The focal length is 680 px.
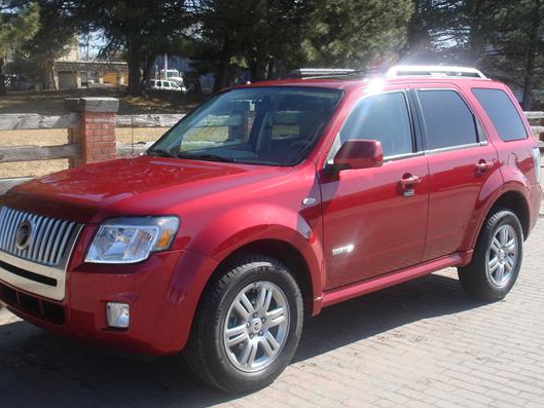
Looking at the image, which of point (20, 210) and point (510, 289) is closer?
point (20, 210)

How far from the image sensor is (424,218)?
5.19 metres

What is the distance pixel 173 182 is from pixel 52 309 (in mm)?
1022

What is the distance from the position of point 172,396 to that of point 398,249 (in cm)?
198

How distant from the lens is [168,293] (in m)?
3.65

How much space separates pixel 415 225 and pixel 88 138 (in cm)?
488

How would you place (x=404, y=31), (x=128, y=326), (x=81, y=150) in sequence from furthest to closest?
(x=404, y=31) > (x=81, y=150) > (x=128, y=326)

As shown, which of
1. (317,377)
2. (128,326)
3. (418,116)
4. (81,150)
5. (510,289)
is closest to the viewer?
(128,326)

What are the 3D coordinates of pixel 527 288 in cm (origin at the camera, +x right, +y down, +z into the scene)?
(249, 82, 671)

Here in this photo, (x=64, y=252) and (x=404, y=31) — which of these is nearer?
(x=64, y=252)

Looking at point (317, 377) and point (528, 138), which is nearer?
point (317, 377)

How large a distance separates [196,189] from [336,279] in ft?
4.10

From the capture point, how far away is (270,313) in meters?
4.18

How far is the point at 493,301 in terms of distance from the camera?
20.3ft

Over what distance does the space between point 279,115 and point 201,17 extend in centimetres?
2321

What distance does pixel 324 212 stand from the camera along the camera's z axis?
4.45 metres

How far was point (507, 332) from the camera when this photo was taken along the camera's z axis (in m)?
5.41

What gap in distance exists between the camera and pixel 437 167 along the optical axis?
530 centimetres

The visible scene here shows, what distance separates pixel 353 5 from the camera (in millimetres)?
26140

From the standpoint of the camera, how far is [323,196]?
4450 mm

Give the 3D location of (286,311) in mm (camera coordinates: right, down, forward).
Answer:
(90, 680, 4273)

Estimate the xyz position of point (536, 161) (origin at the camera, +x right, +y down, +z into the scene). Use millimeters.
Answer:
(2478, -395, 6446)

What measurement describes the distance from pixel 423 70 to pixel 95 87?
47732 millimetres
